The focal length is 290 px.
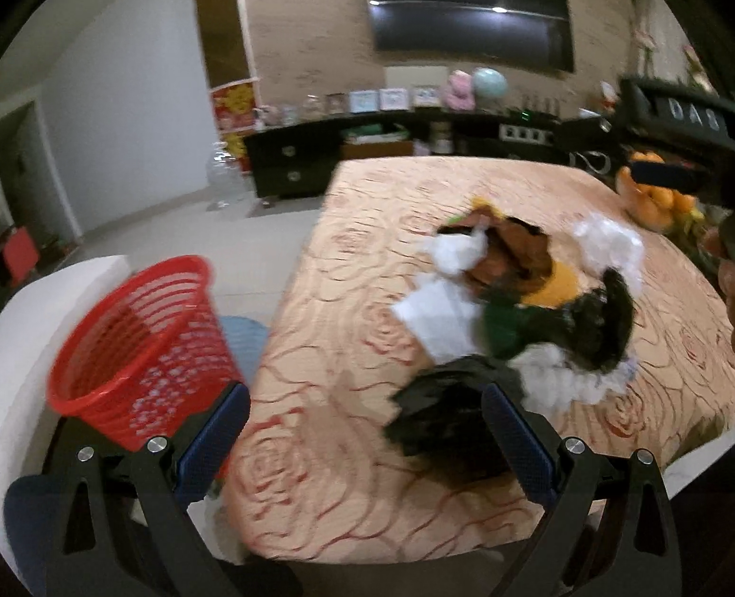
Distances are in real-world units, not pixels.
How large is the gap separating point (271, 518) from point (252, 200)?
1841mm

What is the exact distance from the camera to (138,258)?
1.40 m

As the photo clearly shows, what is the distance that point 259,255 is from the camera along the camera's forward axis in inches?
45.81

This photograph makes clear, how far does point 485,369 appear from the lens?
0.15 meters

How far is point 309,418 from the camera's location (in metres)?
0.19

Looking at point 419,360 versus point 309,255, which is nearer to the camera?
point 419,360

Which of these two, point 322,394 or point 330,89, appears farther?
point 330,89

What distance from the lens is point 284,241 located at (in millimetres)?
1220

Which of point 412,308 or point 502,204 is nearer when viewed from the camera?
point 412,308

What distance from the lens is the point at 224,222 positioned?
1491 millimetres

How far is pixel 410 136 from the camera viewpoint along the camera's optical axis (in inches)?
52.06

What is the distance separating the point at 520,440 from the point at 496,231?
169 millimetres

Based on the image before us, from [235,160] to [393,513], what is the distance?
2.01 metres

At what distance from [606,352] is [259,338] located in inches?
15.77

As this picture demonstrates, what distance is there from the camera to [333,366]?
0.714 ft

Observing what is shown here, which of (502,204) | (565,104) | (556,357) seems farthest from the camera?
(565,104)

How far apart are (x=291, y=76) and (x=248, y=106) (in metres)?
0.33

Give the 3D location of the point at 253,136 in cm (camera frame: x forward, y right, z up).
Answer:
(122.9, -56.7, 81.6)

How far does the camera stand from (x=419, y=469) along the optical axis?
15.3cm

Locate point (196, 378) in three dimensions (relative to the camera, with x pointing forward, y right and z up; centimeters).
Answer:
(18.8, -12.9, -6.0)

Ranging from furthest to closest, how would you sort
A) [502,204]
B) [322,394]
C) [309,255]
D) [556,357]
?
[502,204] → [309,255] → [322,394] → [556,357]

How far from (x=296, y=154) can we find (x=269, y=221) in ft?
1.19

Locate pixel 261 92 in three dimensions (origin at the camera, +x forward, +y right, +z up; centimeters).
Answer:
(141.7, -65.5, 128.9)
